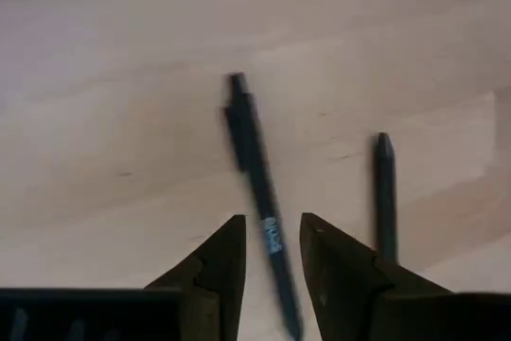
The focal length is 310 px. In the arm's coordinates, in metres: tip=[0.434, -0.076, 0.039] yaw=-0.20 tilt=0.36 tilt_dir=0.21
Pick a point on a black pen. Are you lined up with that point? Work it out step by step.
Black pen: at (239, 110)
Going straight down, the gripper lands at: (232, 197)
Error right in the image ~ 0.002 m
Error up in the image ~ 0.041 m
Image right, in the arm's axes = (cos(yaw), sin(yaw)) = (cos(-0.20), sin(-0.20)) = (0.980, -0.199)
Image up, in the arm's axes = (-sin(yaw), cos(yaw)) = (0.199, 0.980)
Move = error right * image right + error up * image up = 0.002 * (0.980, -0.199) + 0.041 * (0.199, 0.980) = (0.010, 0.040) m
Goal = tip + move = (0.434, -0.076) + (0.010, 0.040) = (0.444, -0.036) m
Distance to move = sqrt(0.010**2 + 0.040**2) = 0.041 m
Lined up (within 0.02 m)? 0.041 >= 0.02, so no
